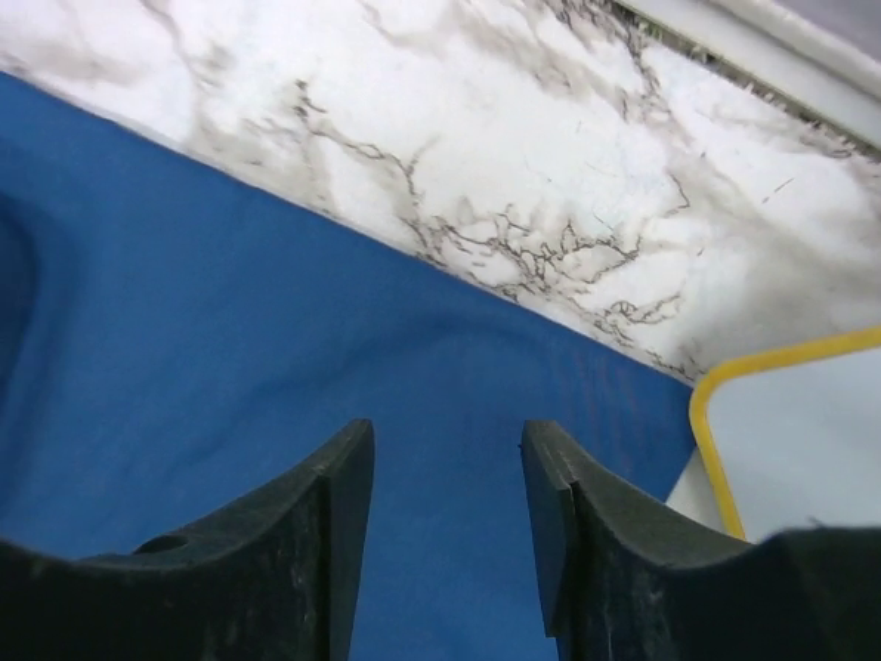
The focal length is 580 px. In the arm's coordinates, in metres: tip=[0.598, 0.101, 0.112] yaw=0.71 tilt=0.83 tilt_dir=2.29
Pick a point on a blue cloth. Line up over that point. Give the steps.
Blue cloth: at (195, 329)
Spot straight below the gripper: (457, 393)
Offset right in the picture ≈ -0.103 m
Offset up in the picture ≈ 0.026 m
Picture right, in the arm's axes = (cos(yaw), sin(yaw)) = (cos(0.71), sin(0.71)) = (0.758, 0.652)
Picture up, in the arm's axes = (-sin(yaw), cos(yaw)) = (-0.652, 0.758)
Move = offset right × picture right + offset up × picture up = -0.103 × (0.758, 0.652) + 0.026 × (-0.652, 0.758) = (-0.095, -0.047) m
New position = tip + move = (0.598, 0.101) + (-0.095, -0.047) = (0.503, 0.054) m
Distance to move = √((-0.095)² + (-0.047)²) = 0.106 m
Lined up already (within 0.02 m)? 0.106 ≥ 0.02, so no
